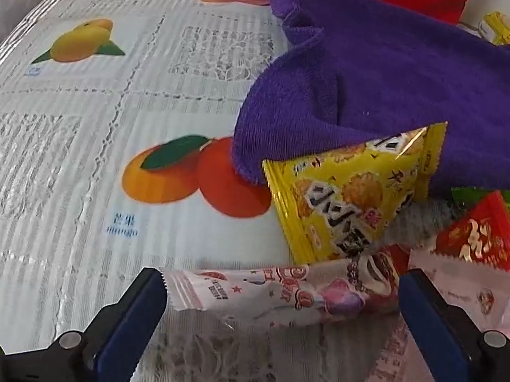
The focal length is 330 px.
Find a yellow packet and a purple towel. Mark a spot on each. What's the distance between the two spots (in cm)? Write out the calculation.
Yellow packet: at (337, 200), depth ≈ 13.8 cm
Purple towel: at (367, 68), depth ≈ 25.1 cm
Difference across the image ≈ 11.2 cm
Depth difference = 25.1 − 13.8 = 11.3 cm
Straight-line distance = √(difference across the image² + depth difference²) = √(11.2² + 11.3²) = 15.9 cm
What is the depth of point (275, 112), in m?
0.157
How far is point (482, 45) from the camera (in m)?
0.307
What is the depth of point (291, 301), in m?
0.123
